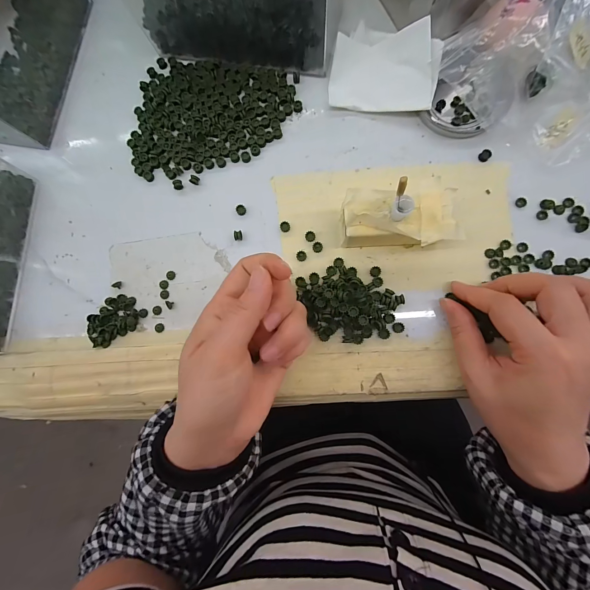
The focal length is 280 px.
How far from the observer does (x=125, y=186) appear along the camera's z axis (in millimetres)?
271

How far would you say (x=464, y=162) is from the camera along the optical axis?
24.4 cm

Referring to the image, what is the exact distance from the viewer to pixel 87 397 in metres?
0.246

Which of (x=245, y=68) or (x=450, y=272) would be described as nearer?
(x=450, y=272)

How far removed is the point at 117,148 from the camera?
27.6cm

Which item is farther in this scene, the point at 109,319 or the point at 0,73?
the point at 0,73

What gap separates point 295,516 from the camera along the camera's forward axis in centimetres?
19.7

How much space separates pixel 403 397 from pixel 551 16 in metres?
0.299

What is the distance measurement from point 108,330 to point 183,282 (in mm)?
77

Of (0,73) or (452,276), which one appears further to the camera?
(0,73)

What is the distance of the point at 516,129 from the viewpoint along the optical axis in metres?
0.237

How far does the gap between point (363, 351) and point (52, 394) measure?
27.4 centimetres

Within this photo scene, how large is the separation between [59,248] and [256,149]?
211mm

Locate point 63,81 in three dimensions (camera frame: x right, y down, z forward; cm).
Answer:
(-23.1, -21.3, 27.9)

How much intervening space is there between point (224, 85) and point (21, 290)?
27.5 centimetres

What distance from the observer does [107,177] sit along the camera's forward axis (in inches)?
10.76

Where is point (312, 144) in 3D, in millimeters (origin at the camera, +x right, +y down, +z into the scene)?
(16, -139, 259)

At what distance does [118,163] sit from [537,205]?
0.380 meters

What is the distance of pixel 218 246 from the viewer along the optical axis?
25.8 cm

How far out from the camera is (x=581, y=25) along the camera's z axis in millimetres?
207

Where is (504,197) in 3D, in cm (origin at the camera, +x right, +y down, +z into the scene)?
(17.8, -8.3, 23.9)
